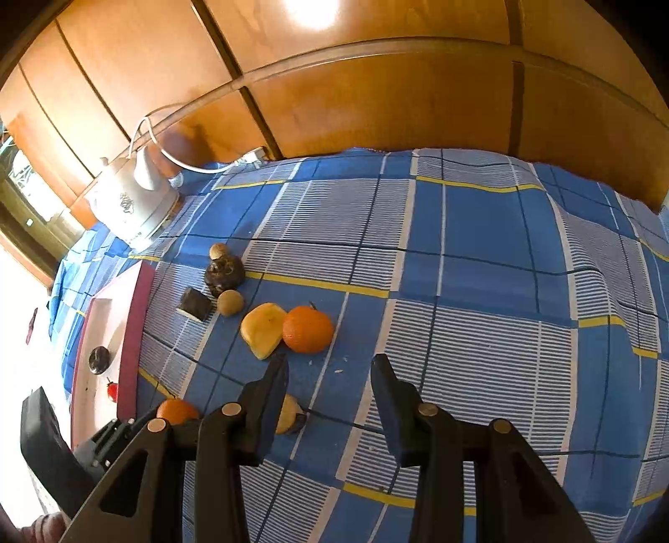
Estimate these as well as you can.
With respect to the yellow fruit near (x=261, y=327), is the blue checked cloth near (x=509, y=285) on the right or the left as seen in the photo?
Right

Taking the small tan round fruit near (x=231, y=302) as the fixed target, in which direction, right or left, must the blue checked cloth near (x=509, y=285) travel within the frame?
Left

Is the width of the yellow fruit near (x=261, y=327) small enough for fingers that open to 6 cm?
Yes

